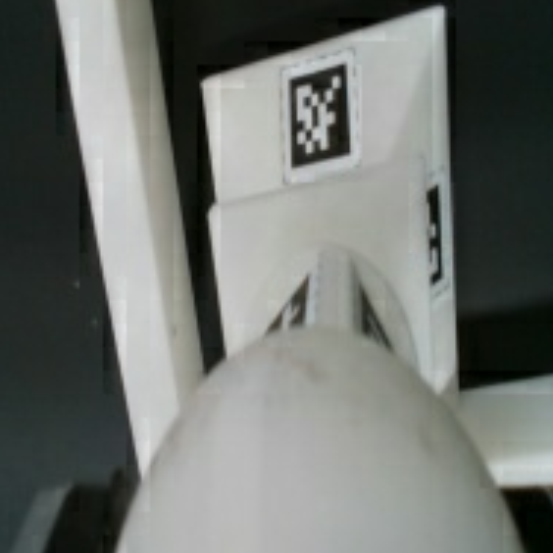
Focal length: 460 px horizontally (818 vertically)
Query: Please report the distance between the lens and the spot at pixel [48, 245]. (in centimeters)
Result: The distance between the lens and the spot at pixel [48, 245] is 20.3 cm.
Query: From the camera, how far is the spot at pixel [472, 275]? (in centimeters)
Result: From where the picture was taken, the spot at pixel [472, 275] is about 17.9 cm away.
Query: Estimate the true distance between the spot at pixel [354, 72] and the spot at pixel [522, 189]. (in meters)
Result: The actual distance between the spot at pixel [354, 72] and the spot at pixel [522, 189] is close to 0.067 m.
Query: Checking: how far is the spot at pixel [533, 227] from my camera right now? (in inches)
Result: The z-distance from the camera to the spot at pixel [533, 227] is 6.8 in.
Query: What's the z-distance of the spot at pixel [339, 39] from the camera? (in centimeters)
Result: The range from the camera to the spot at pixel [339, 39] is 16.2 cm.
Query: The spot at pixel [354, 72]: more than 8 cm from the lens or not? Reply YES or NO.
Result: YES
